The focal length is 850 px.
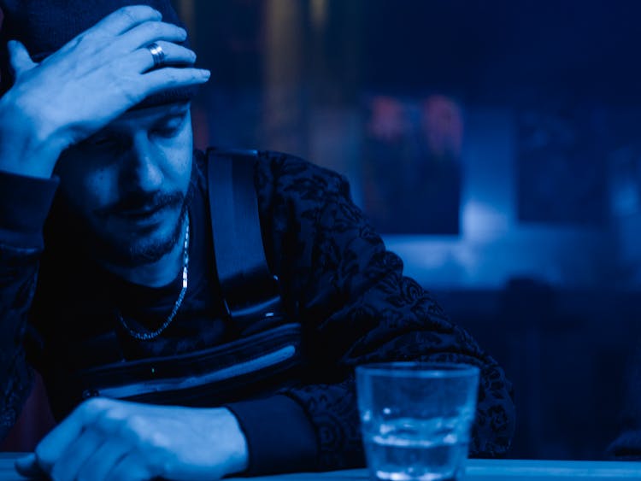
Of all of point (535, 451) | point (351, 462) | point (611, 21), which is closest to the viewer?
point (351, 462)

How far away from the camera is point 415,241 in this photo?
5926 millimetres

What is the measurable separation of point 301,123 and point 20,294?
4.92 metres

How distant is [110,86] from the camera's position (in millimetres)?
1040

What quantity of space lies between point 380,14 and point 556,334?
2.36 metres

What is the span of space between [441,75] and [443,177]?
73 centimetres

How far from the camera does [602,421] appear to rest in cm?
512

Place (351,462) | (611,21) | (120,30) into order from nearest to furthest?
(351,462)
(120,30)
(611,21)

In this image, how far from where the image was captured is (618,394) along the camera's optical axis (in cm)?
516

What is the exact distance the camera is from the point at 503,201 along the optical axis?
19.8 ft

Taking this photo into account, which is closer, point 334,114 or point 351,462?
point 351,462

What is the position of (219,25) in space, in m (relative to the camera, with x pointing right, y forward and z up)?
(-0.67, 5.62, 1.42)

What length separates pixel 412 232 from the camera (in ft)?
19.3

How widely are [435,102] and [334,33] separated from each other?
877mm

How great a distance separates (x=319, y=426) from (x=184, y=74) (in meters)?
0.48

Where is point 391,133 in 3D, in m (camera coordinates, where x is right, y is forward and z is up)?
(0.49, 5.93, 0.74)

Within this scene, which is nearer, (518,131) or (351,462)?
(351,462)

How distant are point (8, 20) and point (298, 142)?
4.69 meters

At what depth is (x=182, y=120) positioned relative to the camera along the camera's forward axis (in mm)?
1145

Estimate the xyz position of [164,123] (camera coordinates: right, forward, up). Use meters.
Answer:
(-0.20, 1.10, 0.15)

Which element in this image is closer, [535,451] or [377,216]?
[535,451]

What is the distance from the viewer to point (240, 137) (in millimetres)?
5770

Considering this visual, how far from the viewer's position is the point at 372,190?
5883 millimetres
